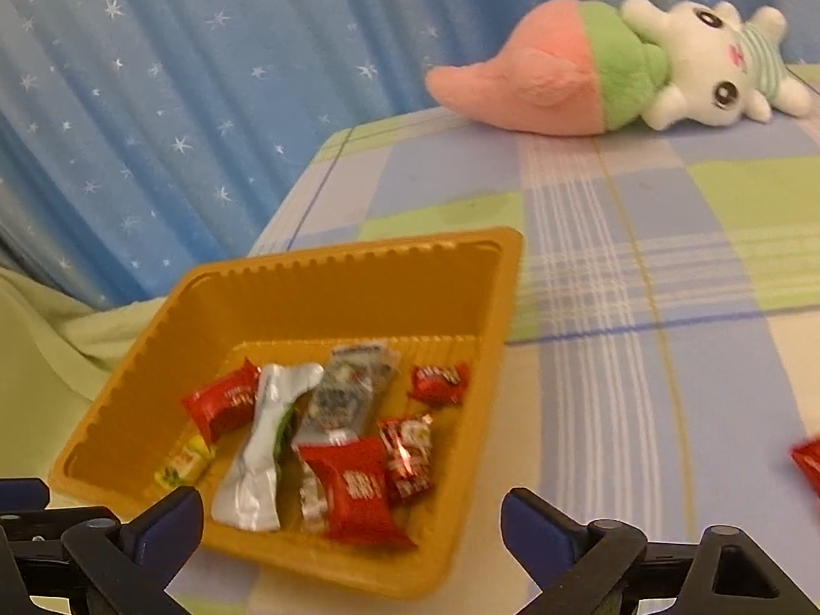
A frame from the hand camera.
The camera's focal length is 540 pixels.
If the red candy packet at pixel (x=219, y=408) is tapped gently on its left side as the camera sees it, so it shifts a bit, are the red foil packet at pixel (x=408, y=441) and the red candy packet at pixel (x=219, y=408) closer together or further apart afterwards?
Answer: Closer together.
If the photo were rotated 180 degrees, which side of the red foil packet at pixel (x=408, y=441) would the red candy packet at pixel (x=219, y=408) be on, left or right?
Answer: Right.
